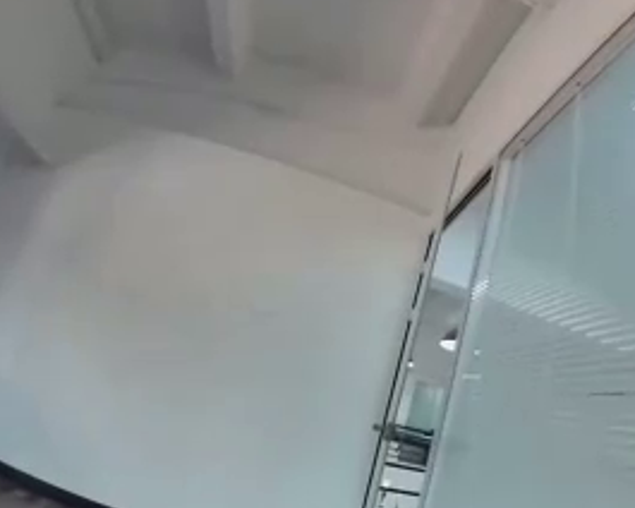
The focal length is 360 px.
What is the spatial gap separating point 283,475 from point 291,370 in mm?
658

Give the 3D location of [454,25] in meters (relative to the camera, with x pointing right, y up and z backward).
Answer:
(0.854, 1.673, -2.365)

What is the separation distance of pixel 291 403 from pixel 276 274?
833mm

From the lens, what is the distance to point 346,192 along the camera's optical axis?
268.7cm

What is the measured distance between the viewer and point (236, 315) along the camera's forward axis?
91.05 inches

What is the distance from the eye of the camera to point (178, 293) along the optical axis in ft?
7.668

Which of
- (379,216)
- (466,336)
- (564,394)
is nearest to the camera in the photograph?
(564,394)

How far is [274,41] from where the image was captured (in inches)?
116.49

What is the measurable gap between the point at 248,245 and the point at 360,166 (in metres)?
1.095

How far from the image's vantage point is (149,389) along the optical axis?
2113 millimetres

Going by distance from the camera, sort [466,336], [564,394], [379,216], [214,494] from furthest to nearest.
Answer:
[379,216] → [214,494] → [466,336] → [564,394]

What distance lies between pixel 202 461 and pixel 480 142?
8.477ft

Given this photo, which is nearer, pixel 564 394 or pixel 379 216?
pixel 564 394

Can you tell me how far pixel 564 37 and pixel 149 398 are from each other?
2.922 metres

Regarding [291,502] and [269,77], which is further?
[269,77]

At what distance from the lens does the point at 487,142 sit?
1944 millimetres

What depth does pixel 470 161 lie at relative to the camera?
214.3 centimetres

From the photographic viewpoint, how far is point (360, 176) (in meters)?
2.880

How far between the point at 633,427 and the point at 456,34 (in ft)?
9.164

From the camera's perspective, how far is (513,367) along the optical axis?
904 mm

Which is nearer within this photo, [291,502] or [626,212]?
[626,212]

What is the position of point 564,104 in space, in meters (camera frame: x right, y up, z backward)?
(0.881, 0.626, -1.173)

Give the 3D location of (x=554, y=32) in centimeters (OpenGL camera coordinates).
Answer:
(108.9, 120.4, -152.3)
